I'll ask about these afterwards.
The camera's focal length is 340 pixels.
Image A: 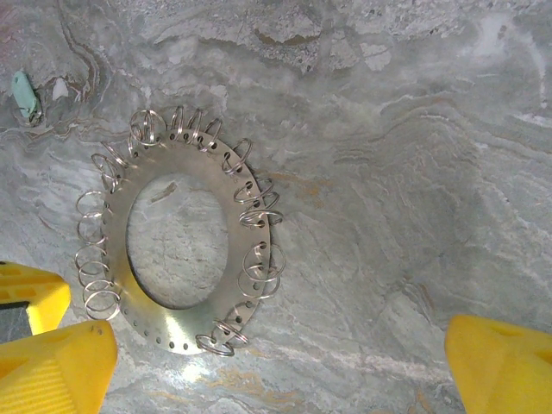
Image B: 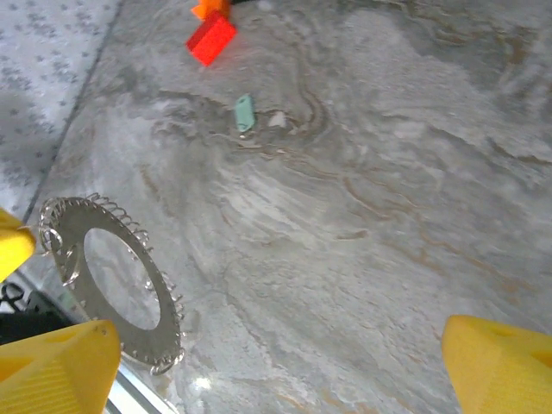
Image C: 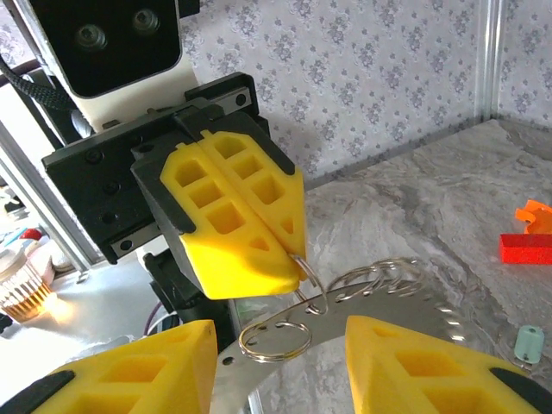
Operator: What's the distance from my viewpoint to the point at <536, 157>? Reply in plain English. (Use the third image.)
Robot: Around 63.1 centimetres.
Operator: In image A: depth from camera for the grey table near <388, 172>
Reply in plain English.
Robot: The grey table near <388, 172> sits about 15.4 centimetres away.
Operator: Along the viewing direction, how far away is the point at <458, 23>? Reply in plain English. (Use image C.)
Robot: I'd say 73.3 centimetres.
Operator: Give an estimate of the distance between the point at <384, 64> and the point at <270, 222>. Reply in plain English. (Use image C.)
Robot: Straight line: 73.2 centimetres.
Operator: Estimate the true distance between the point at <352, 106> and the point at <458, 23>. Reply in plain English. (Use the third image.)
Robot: Approximately 29.1 centimetres.
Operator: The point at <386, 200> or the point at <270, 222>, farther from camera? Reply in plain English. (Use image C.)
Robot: Looks like the point at <386, 200>.
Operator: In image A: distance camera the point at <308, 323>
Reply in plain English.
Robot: Maybe 17.1 centimetres.
